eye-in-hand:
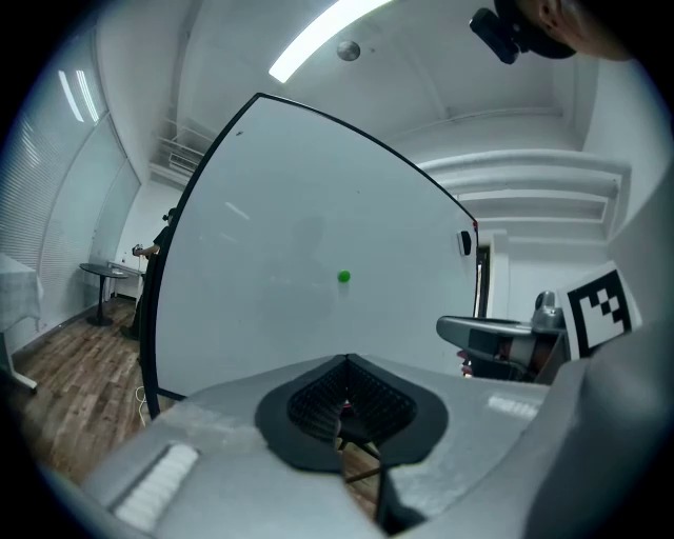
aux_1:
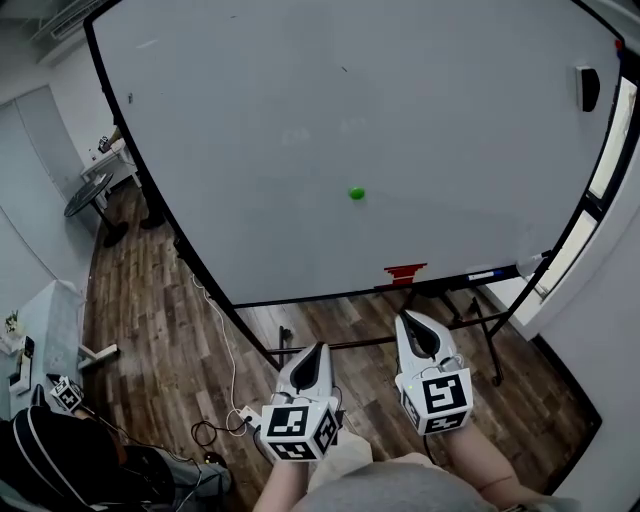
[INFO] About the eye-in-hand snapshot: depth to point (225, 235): 11.7 inches
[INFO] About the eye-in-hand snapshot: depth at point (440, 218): 23.4 inches
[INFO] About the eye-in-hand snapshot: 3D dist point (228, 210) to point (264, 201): 3.4 inches
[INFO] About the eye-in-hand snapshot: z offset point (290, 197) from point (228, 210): 2.3 inches
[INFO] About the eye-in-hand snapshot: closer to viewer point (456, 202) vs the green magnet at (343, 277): the green magnet at (343, 277)
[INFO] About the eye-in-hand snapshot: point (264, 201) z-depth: 13.1 inches
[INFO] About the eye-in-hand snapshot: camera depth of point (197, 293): 10.5 inches
